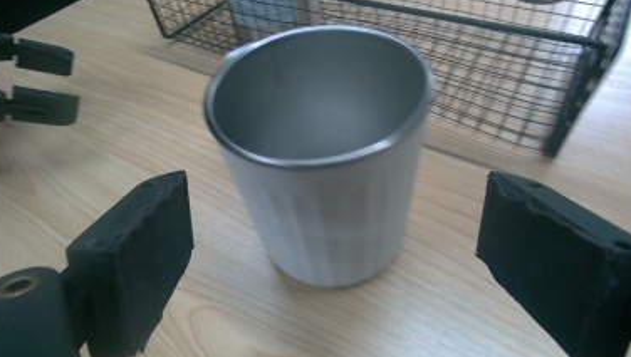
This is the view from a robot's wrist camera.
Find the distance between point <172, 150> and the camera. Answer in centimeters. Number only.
27.3

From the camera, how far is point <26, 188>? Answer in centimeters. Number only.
26.3

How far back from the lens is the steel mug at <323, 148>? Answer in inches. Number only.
7.9

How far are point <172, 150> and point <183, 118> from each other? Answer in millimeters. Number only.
37

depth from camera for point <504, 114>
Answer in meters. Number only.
0.258

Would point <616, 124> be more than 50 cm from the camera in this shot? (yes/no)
No.

